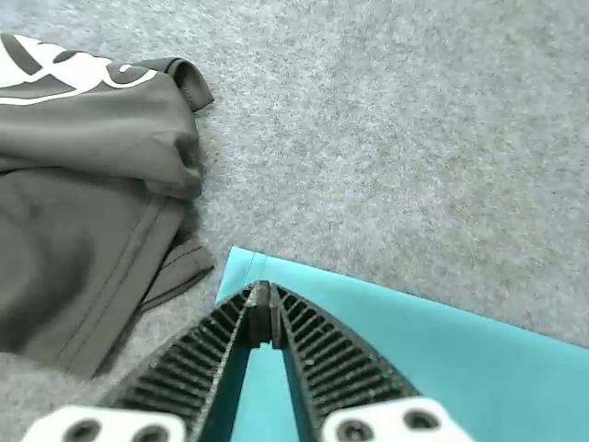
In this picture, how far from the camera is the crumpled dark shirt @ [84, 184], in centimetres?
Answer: 19.0cm
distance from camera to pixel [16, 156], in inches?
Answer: 7.2in
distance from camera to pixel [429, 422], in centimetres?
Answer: 7.4cm
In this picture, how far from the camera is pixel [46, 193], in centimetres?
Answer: 18.8cm
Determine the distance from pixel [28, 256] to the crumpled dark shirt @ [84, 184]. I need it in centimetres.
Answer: 3.8cm
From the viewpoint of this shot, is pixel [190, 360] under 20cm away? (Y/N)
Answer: Y
